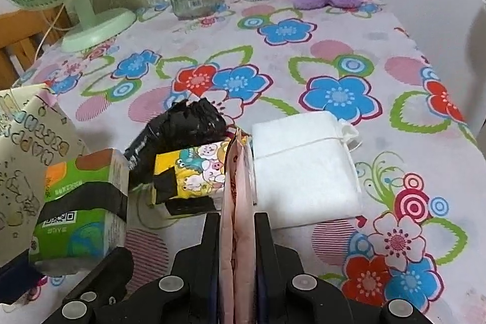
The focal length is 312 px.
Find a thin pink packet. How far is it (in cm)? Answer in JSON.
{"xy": [238, 253], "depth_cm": 8.8}
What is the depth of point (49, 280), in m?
0.196
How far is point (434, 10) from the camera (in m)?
0.557
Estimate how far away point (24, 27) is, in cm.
67.1
